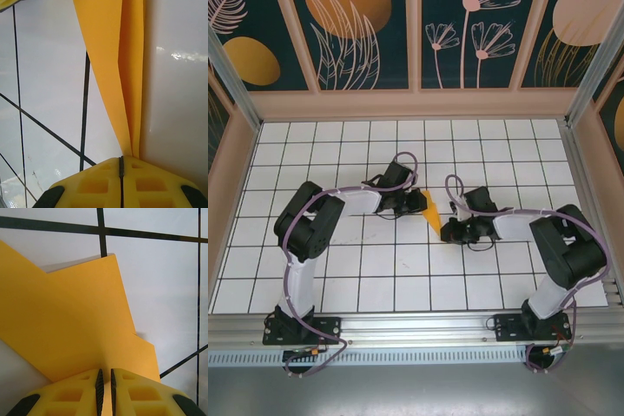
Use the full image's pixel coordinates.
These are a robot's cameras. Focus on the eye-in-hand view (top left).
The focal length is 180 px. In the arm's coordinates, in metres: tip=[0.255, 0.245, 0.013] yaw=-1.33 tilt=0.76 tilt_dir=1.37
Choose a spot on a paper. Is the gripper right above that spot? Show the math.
Paper: at (109, 45)
Where the gripper would land: (127, 164)
Error right in the picture ≈ -0.004 m
Error up in the picture ≈ 0.062 m
Picture right, in the arm's axes = (cos(yaw), sin(yaw)) = (cos(-1.33), sin(-1.33)) = (0.238, -0.971)
Picture up, in the arm's axes = (-sin(yaw), cos(yaw)) = (0.971, 0.238)
Move = error right · picture right + error up · picture up = -0.004 · (0.238, -0.971) + 0.062 · (0.971, 0.238) = (0.059, 0.019) m
Target = tip + move = (0.255, 0.245) + (0.059, 0.019) = (0.314, 0.264) m
Length of the move = √(0.059² + 0.019²) = 0.062 m
Lined up (within 0.02 m)? 0.062 ≥ 0.02, so no
